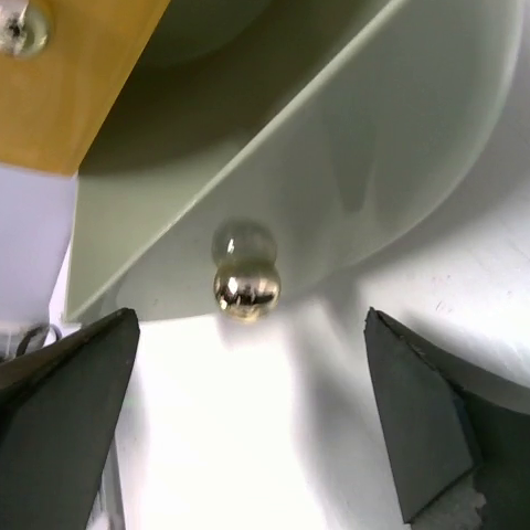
Does the direction the gripper faces take it within 0.03 m of the small knob at (x=245, y=284)?
A. Yes
B. No
Answer:
A. Yes
